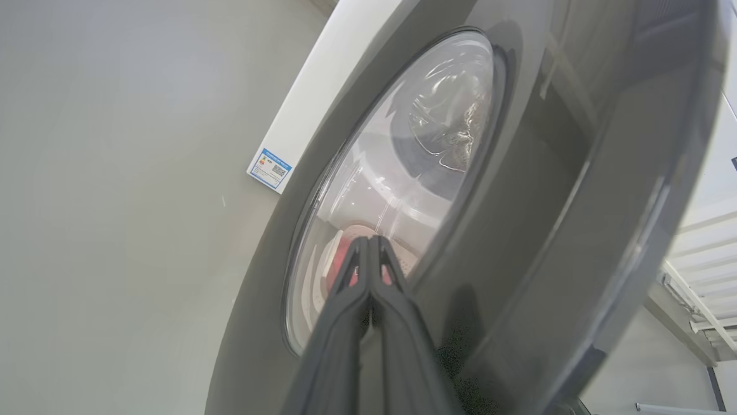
Input: What's the length of the vector from the spot at pixel column 141, row 359 to the spot at pixel column 117, row 123?
[A] 0.762 m
[B] 1.192 m
[C] 0.311 m
[D] 0.486 m
Output: [D]
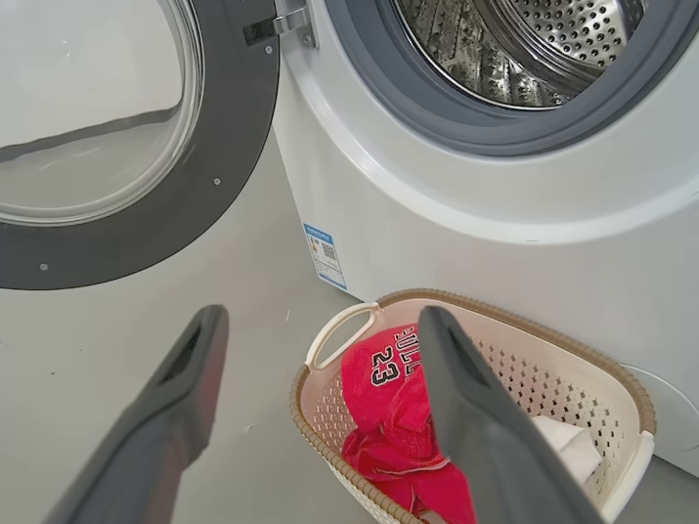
Input: What's the length of the vector from the spot at pixel column 126, row 272 to the spot at pixel column 615, row 296?
[A] 0.499 m
[B] 0.891 m
Output: [A]
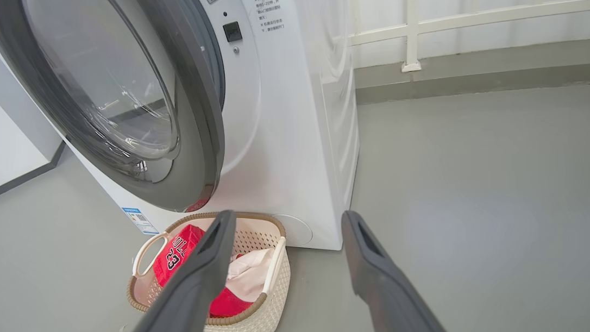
Input: What's the length of the vector from the spot at pixel column 383, row 202 to the spot at pixel column 140, row 215?
[A] 0.660 m
[B] 1.412 m
[C] 0.308 m
[D] 3.021 m
Output: [A]
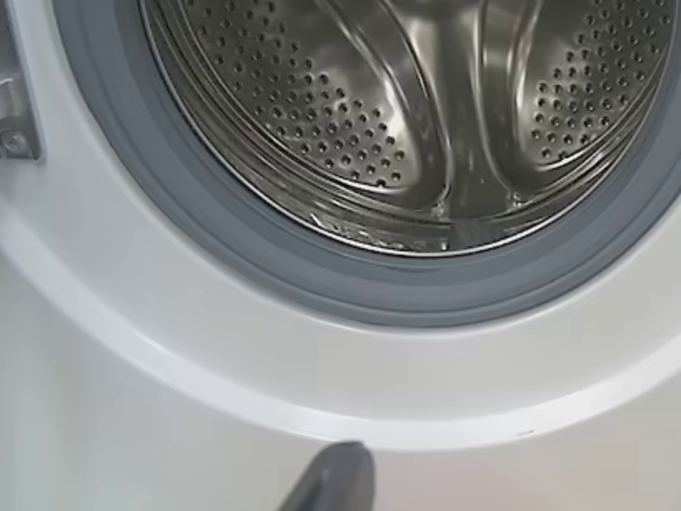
Input: What's the length of the vector from the spot at pixel column 428, row 243 to the spot at pixel column 383, row 273?
[A] 0.033 m
[B] 0.011 m
[C] 0.019 m
[D] 0.059 m
Output: [A]
